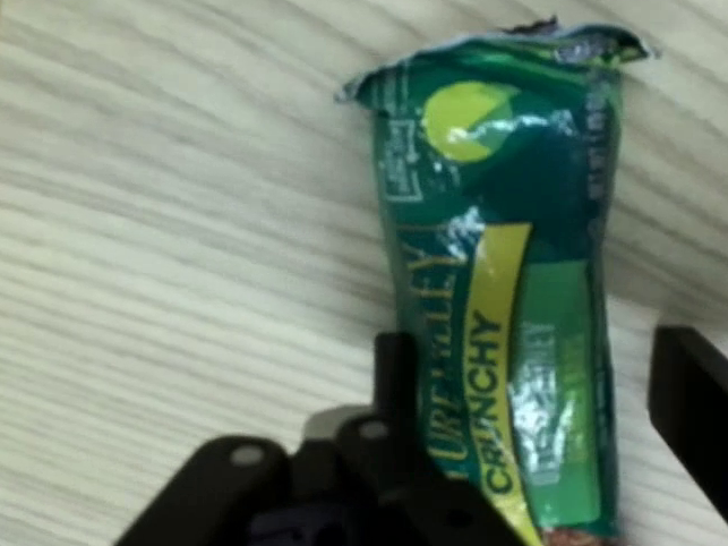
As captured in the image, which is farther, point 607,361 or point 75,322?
point 75,322

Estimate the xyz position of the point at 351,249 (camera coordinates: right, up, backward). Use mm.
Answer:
(-2, 5, -168)

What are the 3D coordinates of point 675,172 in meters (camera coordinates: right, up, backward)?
(0.058, 0.019, -0.153)

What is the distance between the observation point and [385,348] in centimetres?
15.2

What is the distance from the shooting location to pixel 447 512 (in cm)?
9.4

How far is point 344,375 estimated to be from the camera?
0.178m

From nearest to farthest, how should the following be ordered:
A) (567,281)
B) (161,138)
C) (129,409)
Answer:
(567,281)
(161,138)
(129,409)

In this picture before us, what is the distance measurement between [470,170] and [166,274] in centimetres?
7.4

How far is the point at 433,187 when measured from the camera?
0.136 meters

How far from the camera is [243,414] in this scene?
18.4 cm

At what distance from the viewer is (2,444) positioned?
0.197 meters

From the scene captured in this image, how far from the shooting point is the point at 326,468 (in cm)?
11.9

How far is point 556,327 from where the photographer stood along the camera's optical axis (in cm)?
14.0

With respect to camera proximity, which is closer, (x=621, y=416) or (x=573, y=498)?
(x=573, y=498)

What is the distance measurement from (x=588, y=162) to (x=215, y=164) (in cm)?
7.4

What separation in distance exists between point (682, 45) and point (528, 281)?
0.051m

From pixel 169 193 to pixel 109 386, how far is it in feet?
0.160

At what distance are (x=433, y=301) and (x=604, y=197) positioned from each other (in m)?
0.034

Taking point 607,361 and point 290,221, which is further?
point 290,221

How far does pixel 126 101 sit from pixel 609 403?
0.109m

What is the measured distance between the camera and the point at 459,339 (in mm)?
143

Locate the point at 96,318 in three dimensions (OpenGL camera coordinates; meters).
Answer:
(-0.058, -0.010, -0.181)

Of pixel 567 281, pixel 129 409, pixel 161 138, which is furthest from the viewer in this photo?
pixel 129 409
